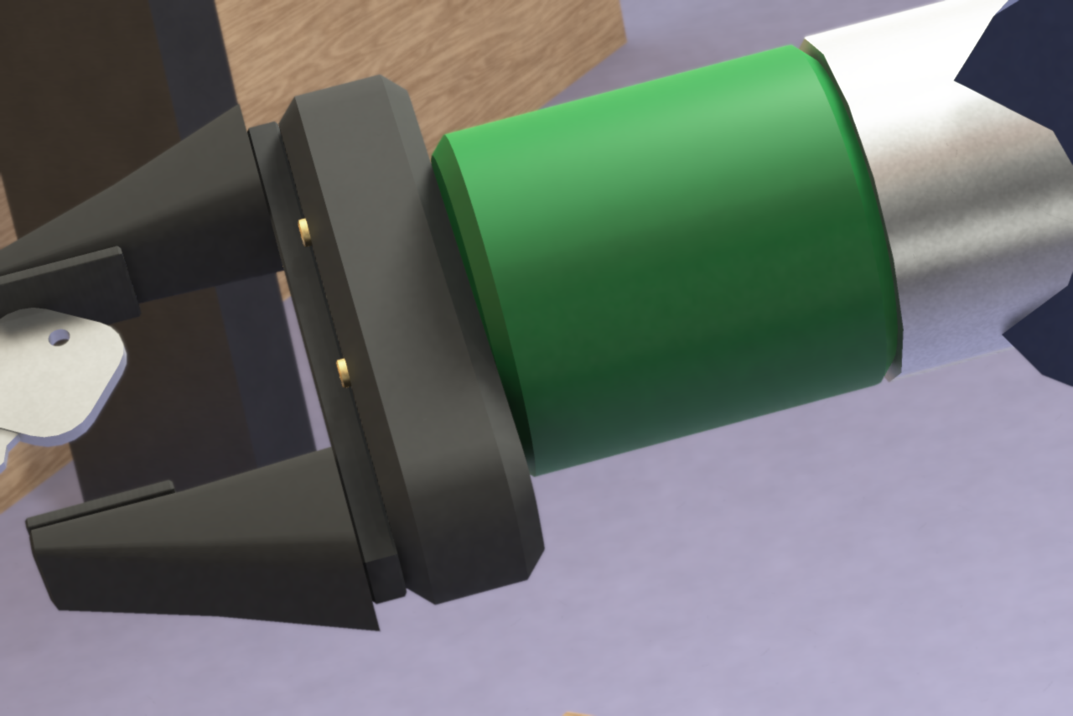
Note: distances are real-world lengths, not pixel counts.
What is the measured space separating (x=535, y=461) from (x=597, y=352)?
0.026 metres

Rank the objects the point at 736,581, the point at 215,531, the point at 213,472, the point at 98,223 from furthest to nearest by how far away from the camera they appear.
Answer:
the point at 213,472, the point at 736,581, the point at 98,223, the point at 215,531

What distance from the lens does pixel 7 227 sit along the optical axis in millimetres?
3655

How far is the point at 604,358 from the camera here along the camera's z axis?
1.698ft

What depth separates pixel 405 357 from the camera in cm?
51.7

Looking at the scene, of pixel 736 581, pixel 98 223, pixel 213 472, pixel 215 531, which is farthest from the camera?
pixel 213 472

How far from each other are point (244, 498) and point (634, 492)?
2782 millimetres

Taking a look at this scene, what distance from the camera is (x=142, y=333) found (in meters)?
3.307

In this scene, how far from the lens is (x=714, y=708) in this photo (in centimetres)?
273.2

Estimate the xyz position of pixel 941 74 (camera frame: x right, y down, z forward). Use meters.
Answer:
(0.070, -0.049, 0.525)

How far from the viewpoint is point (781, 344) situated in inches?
20.60

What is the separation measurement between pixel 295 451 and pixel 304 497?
2.825 m

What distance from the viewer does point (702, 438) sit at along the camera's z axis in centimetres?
340.2

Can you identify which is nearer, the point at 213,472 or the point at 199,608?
the point at 199,608

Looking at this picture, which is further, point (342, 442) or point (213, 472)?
point (213, 472)

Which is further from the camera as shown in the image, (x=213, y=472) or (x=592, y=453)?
(x=213, y=472)

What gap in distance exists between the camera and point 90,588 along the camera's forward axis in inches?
20.29

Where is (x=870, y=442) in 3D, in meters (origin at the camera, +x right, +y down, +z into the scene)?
(0.360, 0.091, 3.292)

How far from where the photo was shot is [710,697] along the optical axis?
275.7cm

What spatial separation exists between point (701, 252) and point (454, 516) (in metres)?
0.062

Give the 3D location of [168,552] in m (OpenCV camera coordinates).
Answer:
(-0.061, 0.032, 0.506)

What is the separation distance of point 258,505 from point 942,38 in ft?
0.471

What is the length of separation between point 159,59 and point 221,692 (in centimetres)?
65.7
